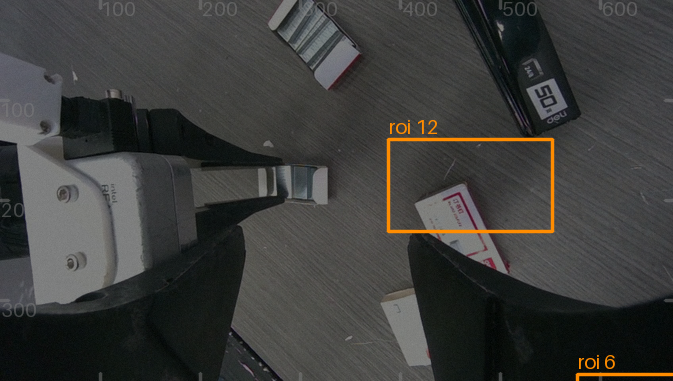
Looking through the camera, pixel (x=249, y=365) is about 35.8cm away.
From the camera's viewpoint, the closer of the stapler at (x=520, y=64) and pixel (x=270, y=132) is the stapler at (x=520, y=64).
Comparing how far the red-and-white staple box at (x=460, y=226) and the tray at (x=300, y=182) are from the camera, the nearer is the red-and-white staple box.
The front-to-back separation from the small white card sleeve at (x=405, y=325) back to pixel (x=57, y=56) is 14.4cm.
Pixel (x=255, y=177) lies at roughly 31.2cm from the camera.
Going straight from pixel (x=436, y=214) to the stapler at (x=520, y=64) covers 10.4cm.
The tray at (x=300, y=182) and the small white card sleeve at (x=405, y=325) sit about 13.6cm from each other.
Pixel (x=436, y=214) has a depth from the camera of 23.5cm.
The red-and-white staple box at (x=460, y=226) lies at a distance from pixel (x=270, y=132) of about 17.3cm.
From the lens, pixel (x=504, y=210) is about 23.1cm away.
